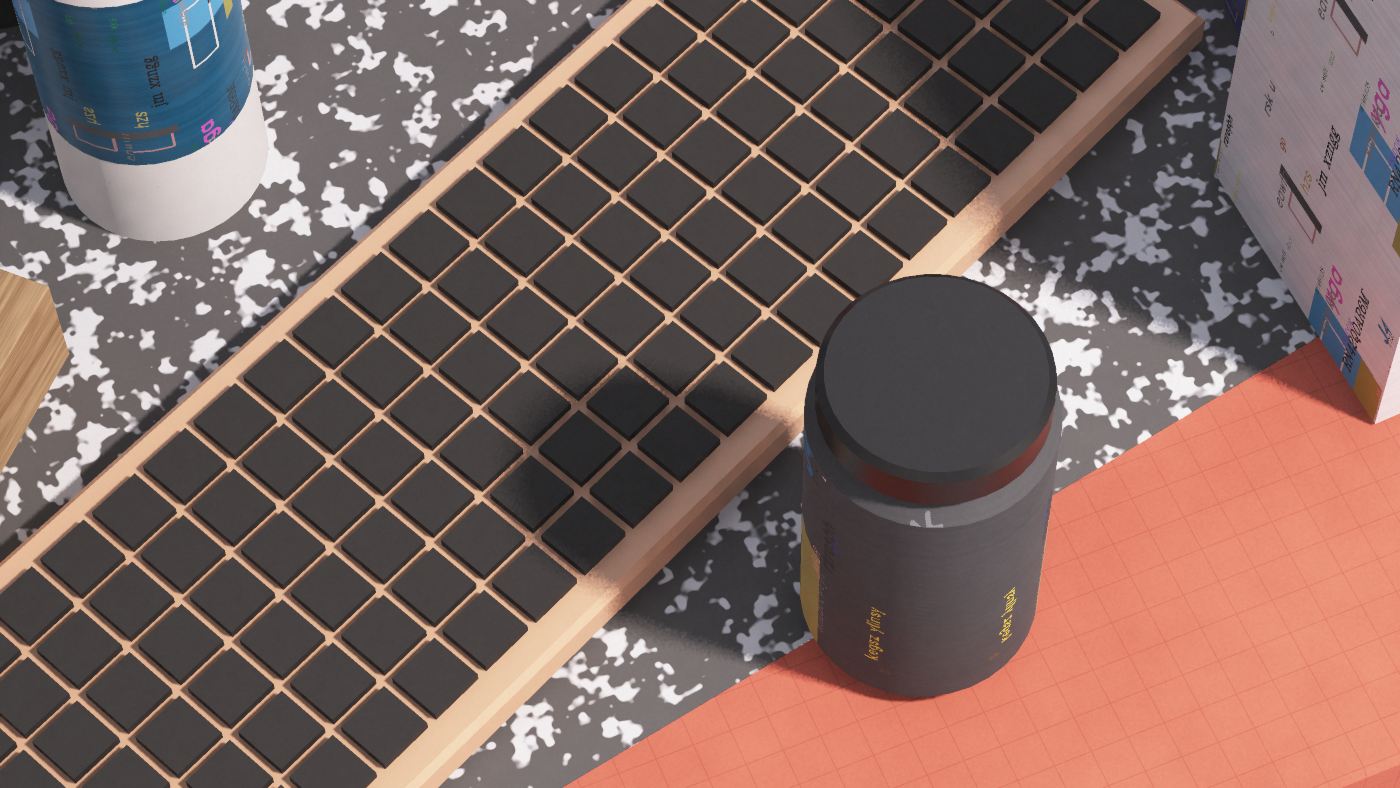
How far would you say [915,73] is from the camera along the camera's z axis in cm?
111.3

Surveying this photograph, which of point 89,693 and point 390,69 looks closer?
point 89,693

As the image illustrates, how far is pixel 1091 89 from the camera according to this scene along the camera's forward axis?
1.113m

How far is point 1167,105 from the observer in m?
1.127

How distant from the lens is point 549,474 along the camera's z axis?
41.32 inches

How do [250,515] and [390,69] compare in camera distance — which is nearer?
[250,515]

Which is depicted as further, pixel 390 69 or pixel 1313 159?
pixel 390 69

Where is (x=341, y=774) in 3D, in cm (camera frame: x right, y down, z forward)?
(-9.3, 9.9, 100.7)

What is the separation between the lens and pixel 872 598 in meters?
0.985

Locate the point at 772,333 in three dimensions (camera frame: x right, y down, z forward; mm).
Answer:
(20, -17, 1071)

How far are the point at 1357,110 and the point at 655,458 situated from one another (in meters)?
0.210

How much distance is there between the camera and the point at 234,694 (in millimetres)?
1018

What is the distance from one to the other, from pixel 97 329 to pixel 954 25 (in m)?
0.261

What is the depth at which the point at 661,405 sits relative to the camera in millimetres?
1060

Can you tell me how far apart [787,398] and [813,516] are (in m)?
0.089

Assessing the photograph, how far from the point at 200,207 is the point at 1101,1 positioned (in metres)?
0.266

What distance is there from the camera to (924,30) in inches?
44.11
